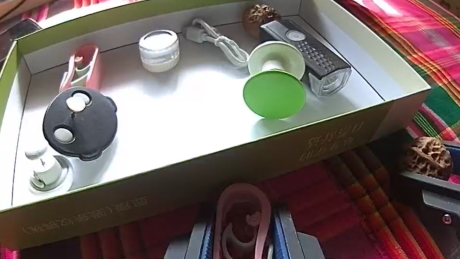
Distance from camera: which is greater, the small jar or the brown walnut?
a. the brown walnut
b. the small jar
b
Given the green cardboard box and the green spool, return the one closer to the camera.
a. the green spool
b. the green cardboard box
b
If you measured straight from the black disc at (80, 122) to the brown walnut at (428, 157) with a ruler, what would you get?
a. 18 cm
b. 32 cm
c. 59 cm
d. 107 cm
a
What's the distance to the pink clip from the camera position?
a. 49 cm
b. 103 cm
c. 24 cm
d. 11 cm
d
